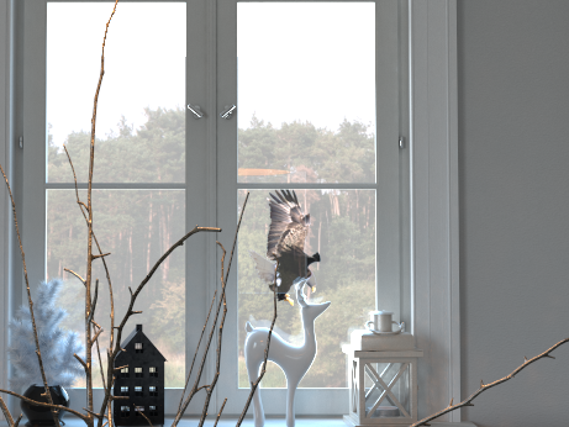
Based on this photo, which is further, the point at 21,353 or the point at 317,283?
the point at 317,283

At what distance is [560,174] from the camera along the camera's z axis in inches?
126

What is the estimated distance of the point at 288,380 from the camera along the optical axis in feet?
9.84

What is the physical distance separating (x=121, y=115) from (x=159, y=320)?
0.61 meters

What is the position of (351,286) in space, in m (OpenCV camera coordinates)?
(0.20, 0.22, 3.22)

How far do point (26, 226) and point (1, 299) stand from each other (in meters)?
0.23

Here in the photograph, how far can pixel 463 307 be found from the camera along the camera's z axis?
318 centimetres

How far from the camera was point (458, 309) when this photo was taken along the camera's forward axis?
314cm

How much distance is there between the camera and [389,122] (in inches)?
127

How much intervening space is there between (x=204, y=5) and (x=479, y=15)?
0.80 m

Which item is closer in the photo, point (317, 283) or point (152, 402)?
point (152, 402)

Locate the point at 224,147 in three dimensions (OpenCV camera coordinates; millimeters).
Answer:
(-178, -192, 3229)

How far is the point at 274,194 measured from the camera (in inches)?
127

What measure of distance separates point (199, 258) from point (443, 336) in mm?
746

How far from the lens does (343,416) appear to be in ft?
10.3

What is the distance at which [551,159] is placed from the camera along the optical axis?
10.5 ft

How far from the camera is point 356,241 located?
3226mm

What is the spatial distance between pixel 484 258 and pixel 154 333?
987 mm

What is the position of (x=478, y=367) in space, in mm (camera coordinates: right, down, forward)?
(561, 446, 3170)

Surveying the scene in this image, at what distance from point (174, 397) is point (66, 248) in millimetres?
547

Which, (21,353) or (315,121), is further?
(315,121)
